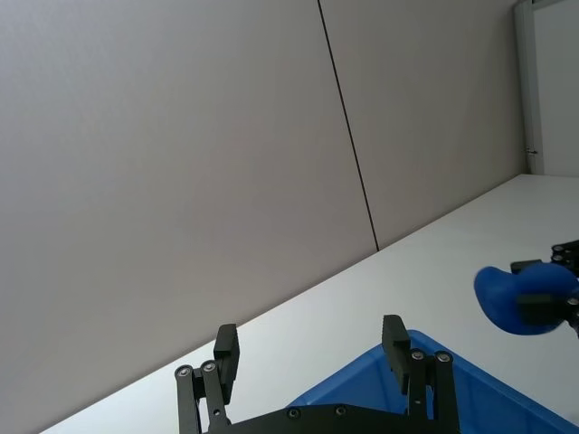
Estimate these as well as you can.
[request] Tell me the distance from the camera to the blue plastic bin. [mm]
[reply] 273 mm
